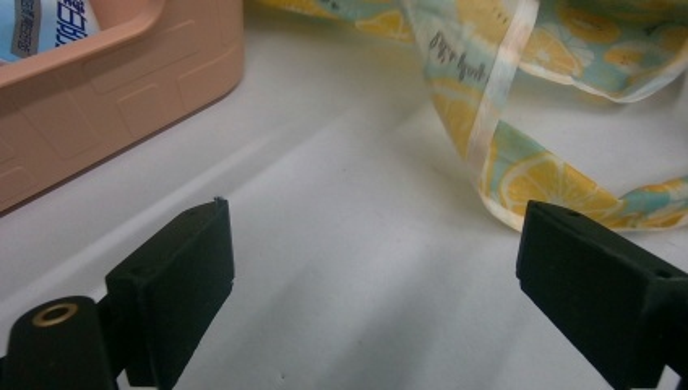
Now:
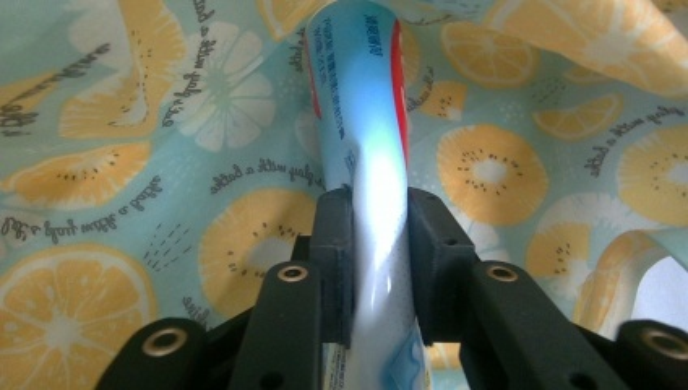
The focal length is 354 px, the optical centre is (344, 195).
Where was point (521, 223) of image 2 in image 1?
[603, 42]
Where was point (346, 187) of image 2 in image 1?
out of view
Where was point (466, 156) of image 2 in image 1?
[571, 14]
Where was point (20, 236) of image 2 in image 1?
out of view
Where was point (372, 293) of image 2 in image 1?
out of view
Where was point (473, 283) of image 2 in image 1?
on the gripper
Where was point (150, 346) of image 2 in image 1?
on the gripper
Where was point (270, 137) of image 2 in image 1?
out of view
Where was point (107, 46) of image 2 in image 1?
out of view
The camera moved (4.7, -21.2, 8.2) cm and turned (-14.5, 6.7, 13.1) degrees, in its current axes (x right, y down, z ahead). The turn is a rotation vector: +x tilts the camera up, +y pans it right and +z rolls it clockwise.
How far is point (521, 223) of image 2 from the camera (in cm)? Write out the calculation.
Match in image 1: (603, 42)
Lens distortion: small
With the camera's turn undone = (603, 42) rotated by (14.5, -6.7, -13.1) degrees = (528, -122)
Parallax in y = -122 - 223 = -345 px
Pixels from centre = -122 - 195 = -317 px
Depth = (focal length * move down - pixels from centre * move ahead) / parallax = (354 * (-21.2) - (-317) * 8.2) / (-345) = (-7504.8 - (-2599.4)) / (-345) = -4905.4 / (-345) = 14.2 cm
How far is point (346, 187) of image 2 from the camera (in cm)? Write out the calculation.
Match in image 1: out of view, so can't triangulate
Depth: about 9.6 cm
